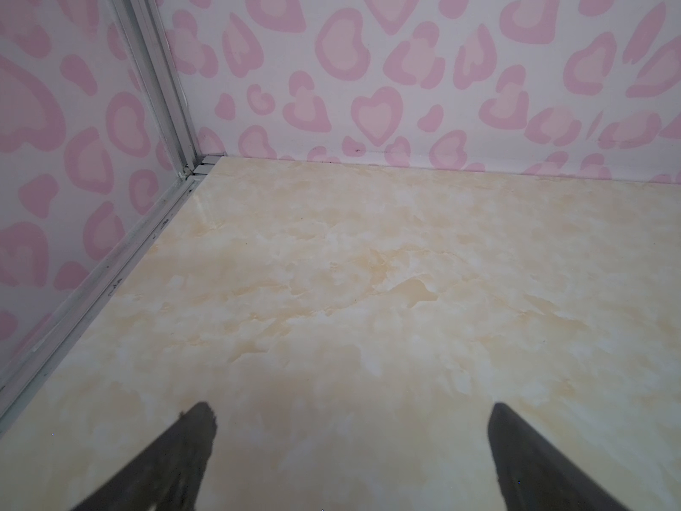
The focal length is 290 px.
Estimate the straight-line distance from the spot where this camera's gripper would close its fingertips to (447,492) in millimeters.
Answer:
116

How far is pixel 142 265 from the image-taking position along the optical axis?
0.277 metres

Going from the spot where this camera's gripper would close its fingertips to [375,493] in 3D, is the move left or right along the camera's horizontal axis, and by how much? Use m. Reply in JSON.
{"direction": "right", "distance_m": 0.018}

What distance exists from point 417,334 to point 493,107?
0.331 m

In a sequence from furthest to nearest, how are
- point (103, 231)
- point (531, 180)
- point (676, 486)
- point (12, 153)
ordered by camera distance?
1. point (531, 180)
2. point (103, 231)
3. point (12, 153)
4. point (676, 486)

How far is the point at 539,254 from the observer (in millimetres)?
295

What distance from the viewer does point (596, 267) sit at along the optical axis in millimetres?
283

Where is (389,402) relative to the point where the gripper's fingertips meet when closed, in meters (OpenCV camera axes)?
(0.032, 0.043, 0.100)

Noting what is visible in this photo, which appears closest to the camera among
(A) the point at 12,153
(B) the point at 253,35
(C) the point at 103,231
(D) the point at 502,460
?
(D) the point at 502,460

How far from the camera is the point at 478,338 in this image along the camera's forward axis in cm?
22.7

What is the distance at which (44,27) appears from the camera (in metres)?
0.267

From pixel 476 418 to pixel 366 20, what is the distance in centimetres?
40.1

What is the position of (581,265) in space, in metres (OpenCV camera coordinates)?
(0.245, 0.010, 0.284)

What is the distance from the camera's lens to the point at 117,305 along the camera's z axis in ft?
0.808

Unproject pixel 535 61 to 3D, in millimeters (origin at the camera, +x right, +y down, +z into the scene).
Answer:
(245, -227, 351)

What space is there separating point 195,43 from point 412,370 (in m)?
0.443

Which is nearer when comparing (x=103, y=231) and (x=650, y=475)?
(x=650, y=475)

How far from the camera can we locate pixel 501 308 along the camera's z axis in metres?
0.247

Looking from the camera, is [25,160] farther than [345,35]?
No

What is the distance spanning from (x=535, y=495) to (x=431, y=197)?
32.7 centimetres

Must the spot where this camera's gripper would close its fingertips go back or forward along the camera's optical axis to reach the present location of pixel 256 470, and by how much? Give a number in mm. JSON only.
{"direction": "forward", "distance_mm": 74}

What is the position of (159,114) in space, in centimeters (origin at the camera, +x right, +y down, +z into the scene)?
(-24.8, -18.2, 40.0)

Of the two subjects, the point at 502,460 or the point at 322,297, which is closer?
the point at 502,460

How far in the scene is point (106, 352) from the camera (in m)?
0.218

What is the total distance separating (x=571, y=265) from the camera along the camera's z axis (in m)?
0.285

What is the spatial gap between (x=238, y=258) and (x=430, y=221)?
215 mm

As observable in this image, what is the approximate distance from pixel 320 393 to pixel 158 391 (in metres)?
0.110
